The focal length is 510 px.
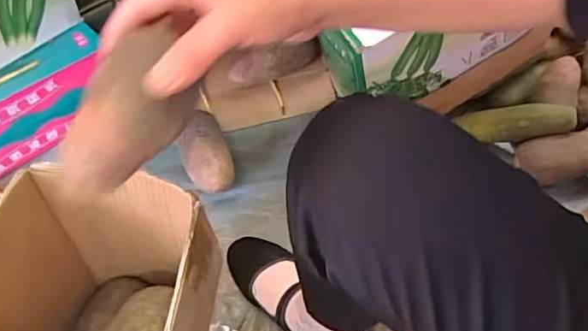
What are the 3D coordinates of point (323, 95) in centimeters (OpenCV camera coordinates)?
(5.7, -13.5, 97.7)

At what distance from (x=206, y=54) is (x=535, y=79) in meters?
0.773

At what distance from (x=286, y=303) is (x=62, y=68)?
1.576 feet

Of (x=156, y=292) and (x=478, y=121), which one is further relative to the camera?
(x=478, y=121)

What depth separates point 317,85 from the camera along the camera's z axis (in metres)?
0.949

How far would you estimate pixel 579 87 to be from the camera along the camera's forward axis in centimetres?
87.8

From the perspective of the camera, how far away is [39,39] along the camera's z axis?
793mm

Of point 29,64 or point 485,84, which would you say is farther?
point 485,84

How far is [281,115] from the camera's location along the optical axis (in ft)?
3.032

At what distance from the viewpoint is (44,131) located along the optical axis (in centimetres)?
81.6

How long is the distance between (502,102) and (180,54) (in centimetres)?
76.6

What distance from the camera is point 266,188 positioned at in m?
0.835

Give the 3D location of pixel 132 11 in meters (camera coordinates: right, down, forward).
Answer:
(-0.097, -0.093, 0.305)

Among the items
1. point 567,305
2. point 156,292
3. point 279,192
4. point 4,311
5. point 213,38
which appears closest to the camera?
point 213,38

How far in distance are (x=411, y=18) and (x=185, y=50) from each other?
0.146 m

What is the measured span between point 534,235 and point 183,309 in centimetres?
24.3

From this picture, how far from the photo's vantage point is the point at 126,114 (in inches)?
11.24

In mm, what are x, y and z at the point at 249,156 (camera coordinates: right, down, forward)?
(-76, -15, 874)

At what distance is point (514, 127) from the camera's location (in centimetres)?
83.5

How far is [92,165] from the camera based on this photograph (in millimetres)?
303

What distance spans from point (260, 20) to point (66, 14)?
2.082 feet

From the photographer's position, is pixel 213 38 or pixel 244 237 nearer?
pixel 213 38

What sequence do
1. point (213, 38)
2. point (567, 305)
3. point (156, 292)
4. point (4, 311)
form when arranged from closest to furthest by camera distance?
point (213, 38) < point (567, 305) < point (4, 311) < point (156, 292)
